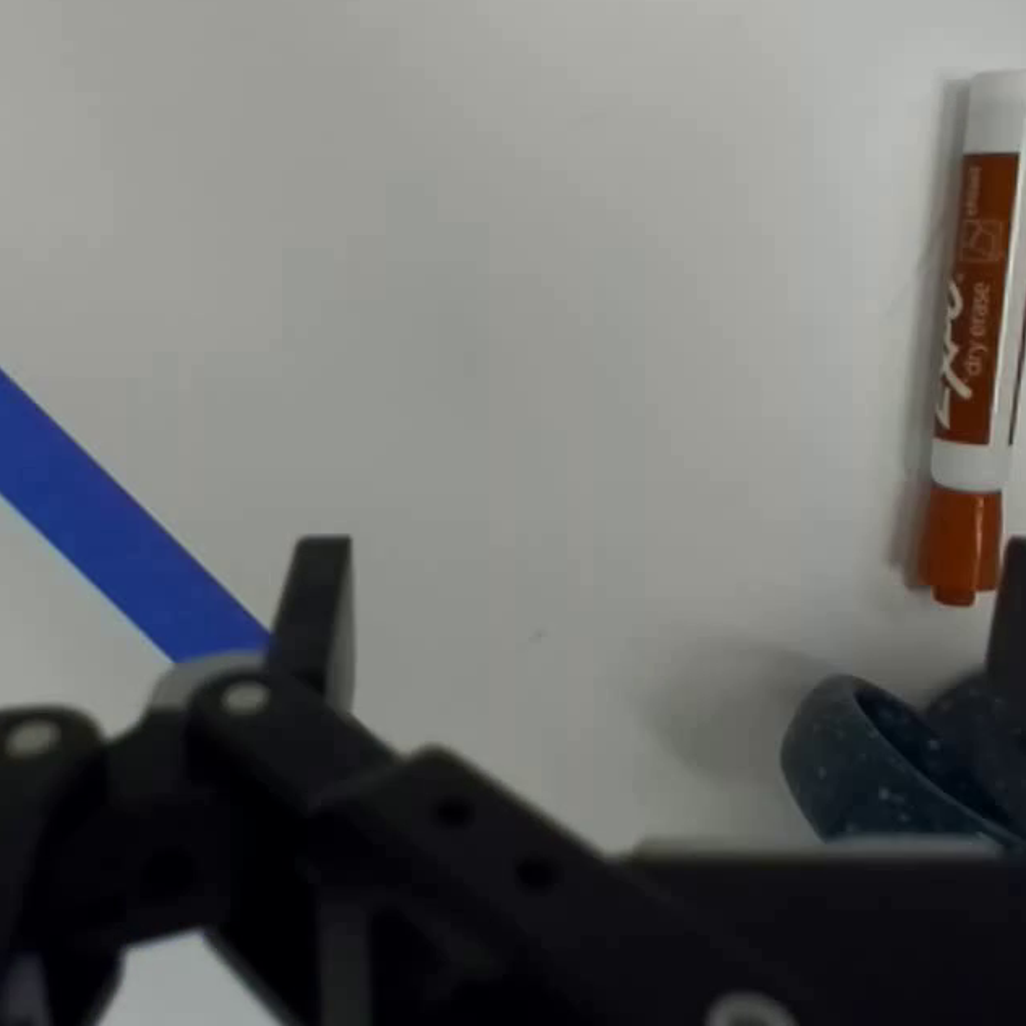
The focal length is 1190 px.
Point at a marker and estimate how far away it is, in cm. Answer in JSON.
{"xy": [1010, 120], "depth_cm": 26.8}
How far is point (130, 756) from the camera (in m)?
0.114
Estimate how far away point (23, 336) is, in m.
0.290
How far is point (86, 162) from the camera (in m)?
0.282
